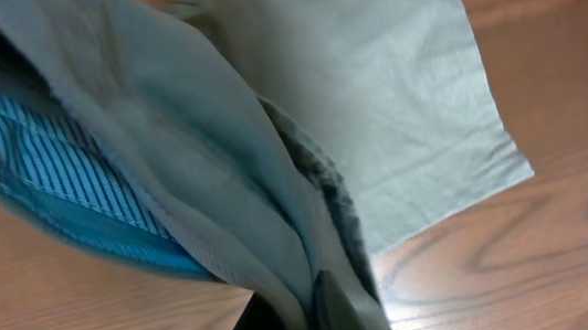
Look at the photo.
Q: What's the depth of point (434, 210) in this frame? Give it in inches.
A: 14.4
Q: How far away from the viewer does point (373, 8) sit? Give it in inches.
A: 13.8
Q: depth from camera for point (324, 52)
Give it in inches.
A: 14.0
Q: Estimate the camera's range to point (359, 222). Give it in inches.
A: 14.4
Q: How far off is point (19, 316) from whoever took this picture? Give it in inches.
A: 14.9
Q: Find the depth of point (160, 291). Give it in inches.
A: 14.7
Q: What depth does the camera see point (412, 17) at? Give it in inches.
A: 13.8
